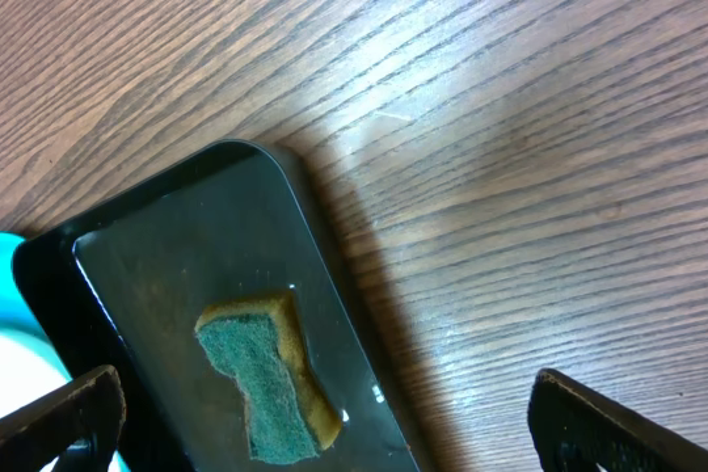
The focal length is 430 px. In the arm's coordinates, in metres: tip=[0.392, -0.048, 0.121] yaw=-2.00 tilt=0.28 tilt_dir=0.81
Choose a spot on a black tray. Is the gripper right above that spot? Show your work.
Black tray: pixel (210, 236)
Going straight down, the gripper lands at: (393, 224)
Offset right in the picture ≈ -0.101 m
Offset up in the picture ≈ -0.015 m
Picture right, in the arm's axes = (cos(yaw), sin(yaw)) = (cos(-2.00), sin(-2.00)) = (-0.416, -0.909)
Picture up, in the arm's axes = (-sin(yaw), cos(yaw)) = (0.909, -0.416)
Move = offset right × picture right + offset up × picture up = -0.101 × (-0.416, -0.909) + (-0.015) × (0.909, -0.416) = (0.028, 0.098) m
Target = tip + move = (0.392, -0.048) + (0.028, 0.098) = (0.420, 0.050) m
Distance to move = √(0.028² + 0.098²) = 0.102 m
Lined up (within 0.02 m)? 0.102 ≥ 0.02, so no
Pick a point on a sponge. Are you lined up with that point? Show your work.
Sponge: pixel (247, 328)
Going straight down, the gripper lands at: (393, 224)
Offset right in the picture ≈ -0.068 m
Offset up in the picture ≈ -0.053 m
Picture right, in the arm's axes = (cos(yaw), sin(yaw)) = (cos(-2.00), sin(-2.00)) = (-0.416, -0.909)
Picture up, in the arm's axes = (-sin(yaw), cos(yaw)) = (0.909, -0.416)
Move = offset right × picture right + offset up × picture up = -0.068 × (-0.416, -0.909) + (-0.053) × (0.909, -0.416) = (-0.020, 0.084) m
Target = tip + move = (0.392, -0.048) + (-0.020, 0.084) = (0.372, 0.036) m
Distance to move = √((-0.020)² + 0.084²) = 0.086 m
Lined up (within 0.02 m)? 0.086 ≥ 0.02, so no
